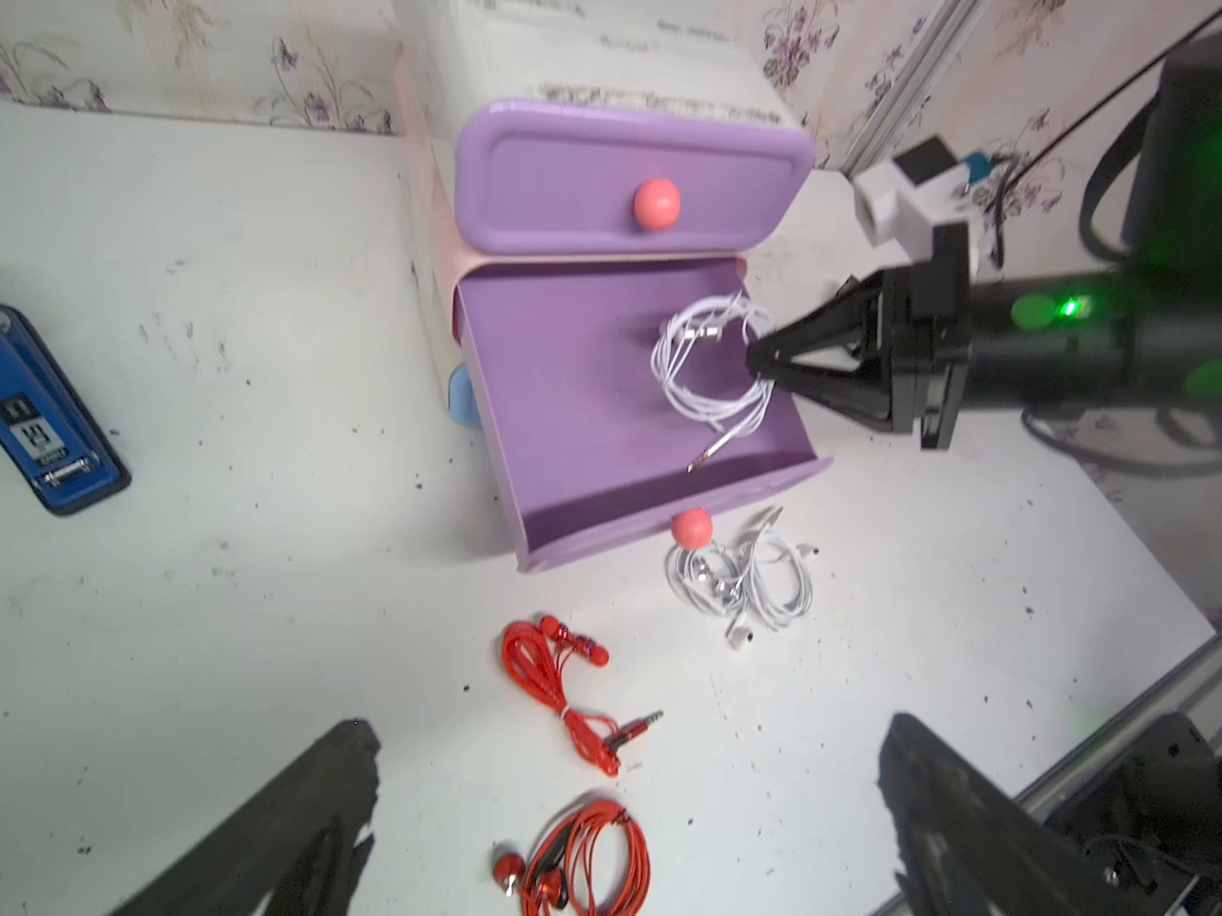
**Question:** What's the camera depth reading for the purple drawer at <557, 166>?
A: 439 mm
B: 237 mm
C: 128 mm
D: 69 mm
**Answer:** B

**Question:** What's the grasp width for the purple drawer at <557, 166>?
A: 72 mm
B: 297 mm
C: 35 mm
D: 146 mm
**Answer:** A

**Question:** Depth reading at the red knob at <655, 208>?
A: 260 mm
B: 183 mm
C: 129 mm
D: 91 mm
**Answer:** A

